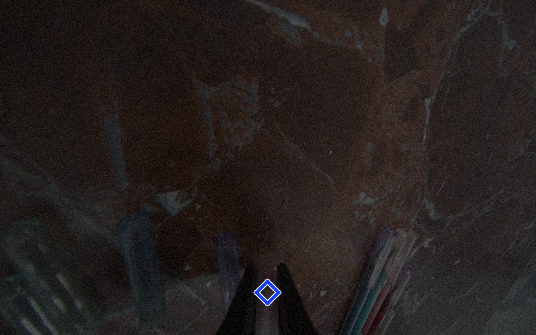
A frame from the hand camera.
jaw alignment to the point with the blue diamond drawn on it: right 0.0 centimeters / down 1.6 centimeters
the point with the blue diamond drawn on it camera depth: 10.3 centimeters
